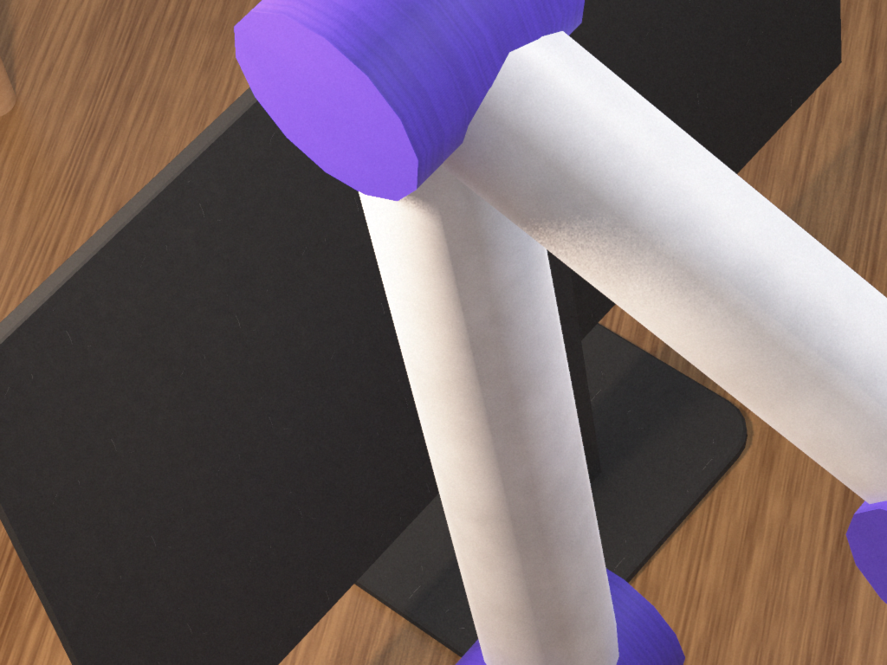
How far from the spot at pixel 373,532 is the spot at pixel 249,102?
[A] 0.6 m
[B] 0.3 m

B

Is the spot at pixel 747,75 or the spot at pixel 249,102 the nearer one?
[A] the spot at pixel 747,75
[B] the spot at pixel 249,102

B

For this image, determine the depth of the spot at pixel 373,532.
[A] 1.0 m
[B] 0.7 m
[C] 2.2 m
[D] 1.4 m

D

